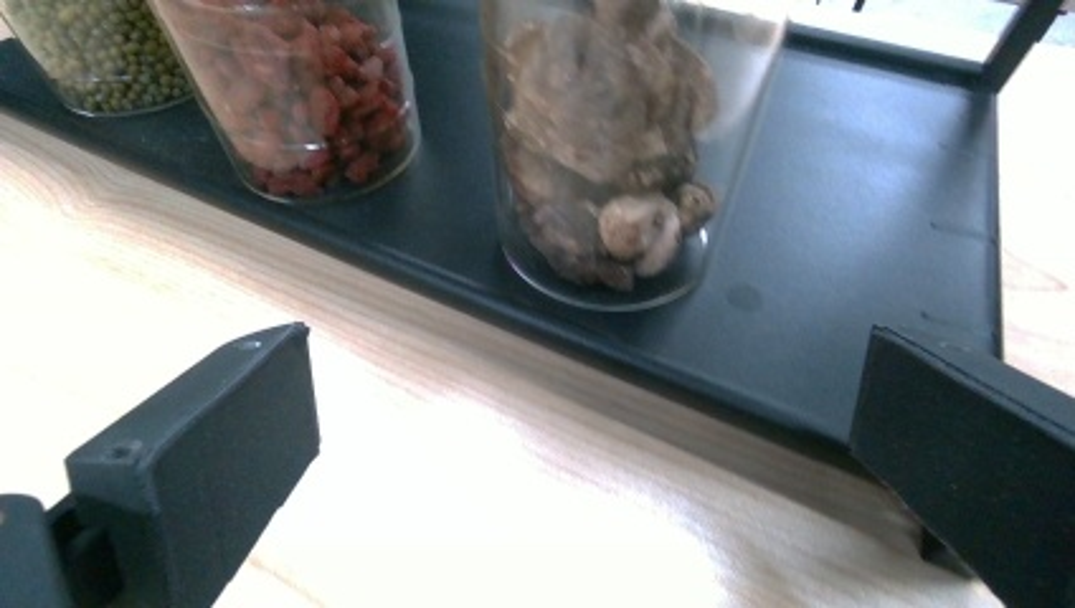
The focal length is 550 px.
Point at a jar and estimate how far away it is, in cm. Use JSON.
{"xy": [630, 79], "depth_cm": 10.7}
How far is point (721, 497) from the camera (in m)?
0.126
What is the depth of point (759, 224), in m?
0.168
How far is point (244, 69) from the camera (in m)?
0.148
